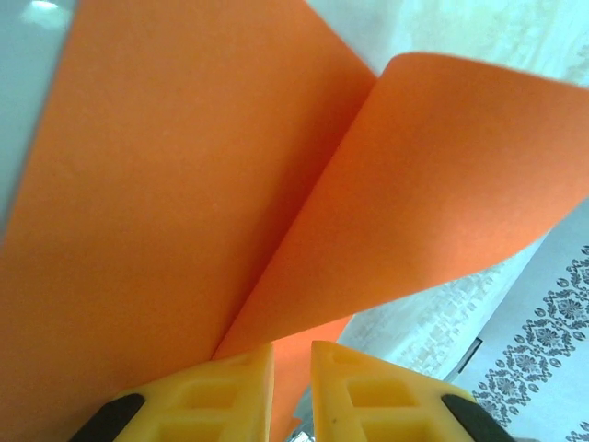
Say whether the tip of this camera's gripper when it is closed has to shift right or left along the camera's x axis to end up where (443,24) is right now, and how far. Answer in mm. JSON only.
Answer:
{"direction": "right", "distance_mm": 30}

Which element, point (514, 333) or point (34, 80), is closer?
point (34, 80)

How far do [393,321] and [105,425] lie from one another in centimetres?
13.6

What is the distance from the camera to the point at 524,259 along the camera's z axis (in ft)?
1.36

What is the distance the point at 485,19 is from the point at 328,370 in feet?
0.28

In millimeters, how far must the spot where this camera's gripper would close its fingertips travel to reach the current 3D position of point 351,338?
50

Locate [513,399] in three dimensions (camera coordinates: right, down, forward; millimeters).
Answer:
(390, 304, 622)

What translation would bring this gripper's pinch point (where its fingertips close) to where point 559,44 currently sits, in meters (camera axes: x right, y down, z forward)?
(0.092, -0.096, 0.029)

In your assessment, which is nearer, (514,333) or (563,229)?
(563,229)

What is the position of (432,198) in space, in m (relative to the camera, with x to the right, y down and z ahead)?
(0.024, -0.004, 0.060)

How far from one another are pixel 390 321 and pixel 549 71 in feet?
0.38

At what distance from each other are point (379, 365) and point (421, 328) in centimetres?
16.1

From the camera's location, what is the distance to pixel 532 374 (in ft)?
1.94

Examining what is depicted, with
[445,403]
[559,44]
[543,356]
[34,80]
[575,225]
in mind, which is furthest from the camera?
[543,356]

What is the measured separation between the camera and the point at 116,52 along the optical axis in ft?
0.12

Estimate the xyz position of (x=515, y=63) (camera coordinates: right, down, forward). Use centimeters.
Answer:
(6.7, -4.8, 10.6)

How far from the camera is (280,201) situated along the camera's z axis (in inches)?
2.79

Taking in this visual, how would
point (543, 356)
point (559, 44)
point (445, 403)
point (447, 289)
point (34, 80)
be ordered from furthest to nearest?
point (543, 356) → point (447, 289) → point (559, 44) → point (445, 403) → point (34, 80)

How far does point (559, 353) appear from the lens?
56.0 cm

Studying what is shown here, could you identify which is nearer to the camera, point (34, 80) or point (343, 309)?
point (34, 80)

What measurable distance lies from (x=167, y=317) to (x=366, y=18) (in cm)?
6.1

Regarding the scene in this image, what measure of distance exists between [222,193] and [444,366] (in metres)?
0.45

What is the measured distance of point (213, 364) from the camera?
0.07m

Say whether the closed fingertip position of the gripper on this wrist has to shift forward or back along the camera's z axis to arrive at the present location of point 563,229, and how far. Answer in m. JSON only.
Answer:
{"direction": "forward", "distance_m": 0.426}

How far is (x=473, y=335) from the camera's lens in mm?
479

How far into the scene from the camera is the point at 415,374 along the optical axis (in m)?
0.07

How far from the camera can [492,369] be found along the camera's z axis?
635 mm
